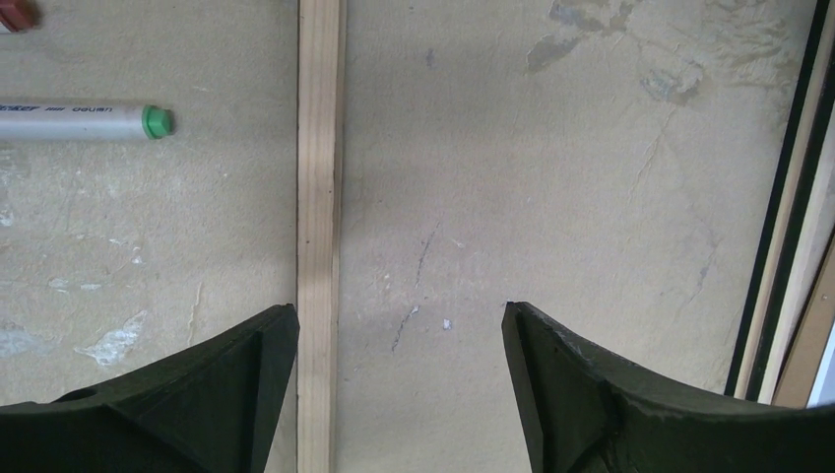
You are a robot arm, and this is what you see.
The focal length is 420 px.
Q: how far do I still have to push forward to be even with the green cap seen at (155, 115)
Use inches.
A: 2.5 in
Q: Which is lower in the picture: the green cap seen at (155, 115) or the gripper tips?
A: the gripper tips
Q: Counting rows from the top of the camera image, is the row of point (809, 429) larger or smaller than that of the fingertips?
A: larger
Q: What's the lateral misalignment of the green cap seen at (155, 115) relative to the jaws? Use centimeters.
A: left 9.6 cm
